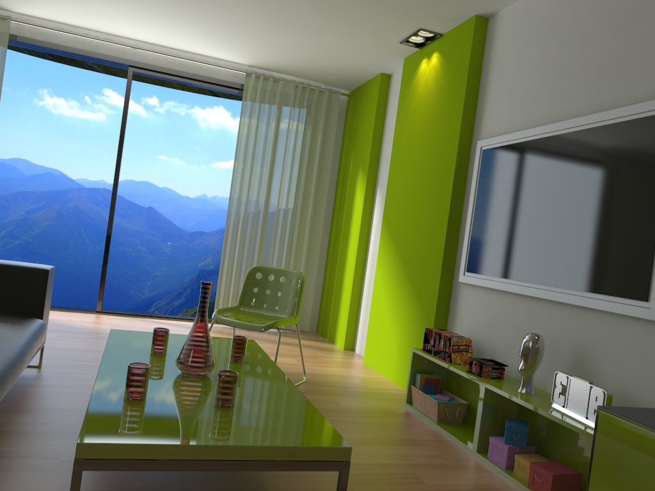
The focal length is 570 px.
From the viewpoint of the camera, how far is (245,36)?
15.9 ft

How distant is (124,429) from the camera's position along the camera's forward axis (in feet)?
5.51

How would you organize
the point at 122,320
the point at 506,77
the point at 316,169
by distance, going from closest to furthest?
the point at 506,77
the point at 122,320
the point at 316,169

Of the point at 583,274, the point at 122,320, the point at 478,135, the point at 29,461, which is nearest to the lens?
the point at 29,461

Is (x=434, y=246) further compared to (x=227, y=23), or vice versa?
(x=227, y=23)

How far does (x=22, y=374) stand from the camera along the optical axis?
10.6 feet

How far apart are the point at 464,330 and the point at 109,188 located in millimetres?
9349

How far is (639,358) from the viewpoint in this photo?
2379mm

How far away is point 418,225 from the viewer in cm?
422

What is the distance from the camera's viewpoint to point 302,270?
596 cm

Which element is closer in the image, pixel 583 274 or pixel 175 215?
pixel 583 274

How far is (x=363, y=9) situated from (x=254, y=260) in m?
2.77

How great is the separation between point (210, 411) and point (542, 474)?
1.49m

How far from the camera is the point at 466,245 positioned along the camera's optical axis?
3688 mm

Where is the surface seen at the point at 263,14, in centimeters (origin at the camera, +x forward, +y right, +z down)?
(431, -49, -176)

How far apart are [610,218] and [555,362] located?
770 millimetres

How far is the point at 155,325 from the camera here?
5.32 metres

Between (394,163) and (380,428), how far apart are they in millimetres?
2380

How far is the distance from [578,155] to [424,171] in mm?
1508

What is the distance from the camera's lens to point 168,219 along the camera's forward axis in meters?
11.6

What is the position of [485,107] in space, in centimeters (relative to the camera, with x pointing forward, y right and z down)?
(374, 104, -91)

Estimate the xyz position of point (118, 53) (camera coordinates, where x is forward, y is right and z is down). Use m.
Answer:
(5.45, -2.01, -1.85)

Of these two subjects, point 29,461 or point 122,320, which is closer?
point 29,461
